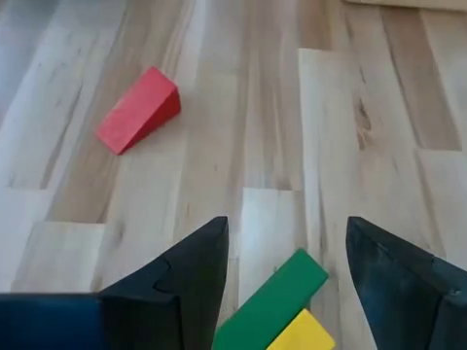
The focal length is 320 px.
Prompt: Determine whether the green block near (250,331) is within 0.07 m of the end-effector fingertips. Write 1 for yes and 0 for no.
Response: 0

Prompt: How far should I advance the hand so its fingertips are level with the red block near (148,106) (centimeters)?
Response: 13.3

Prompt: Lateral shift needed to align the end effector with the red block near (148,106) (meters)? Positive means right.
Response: -0.092

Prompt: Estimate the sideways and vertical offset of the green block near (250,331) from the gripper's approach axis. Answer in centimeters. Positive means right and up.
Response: [-1.6, -8.1]

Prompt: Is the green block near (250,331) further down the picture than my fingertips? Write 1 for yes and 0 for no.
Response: 1

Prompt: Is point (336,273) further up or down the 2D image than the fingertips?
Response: down

